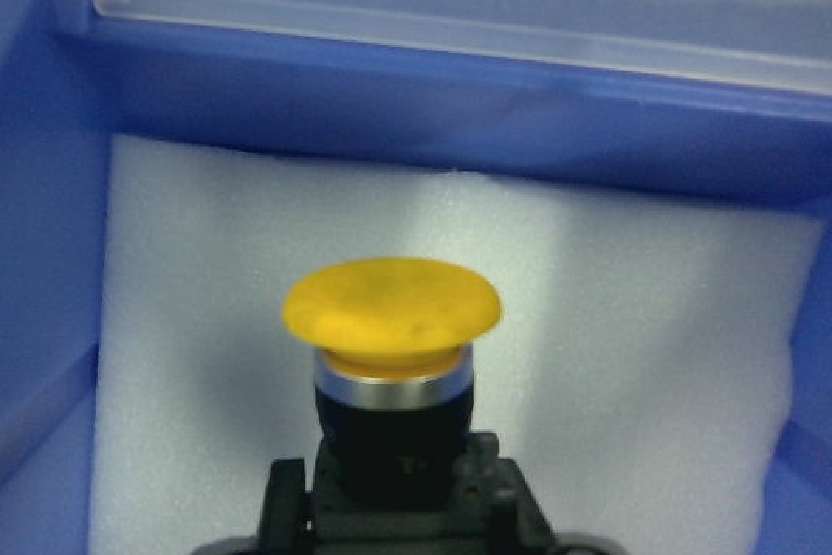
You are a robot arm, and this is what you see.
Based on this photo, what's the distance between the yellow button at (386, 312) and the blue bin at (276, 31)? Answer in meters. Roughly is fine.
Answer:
Approximately 0.06 meters
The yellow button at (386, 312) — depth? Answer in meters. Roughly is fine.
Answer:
Approximately 0.13 meters
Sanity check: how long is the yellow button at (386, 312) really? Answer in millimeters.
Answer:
Approximately 43 millimeters
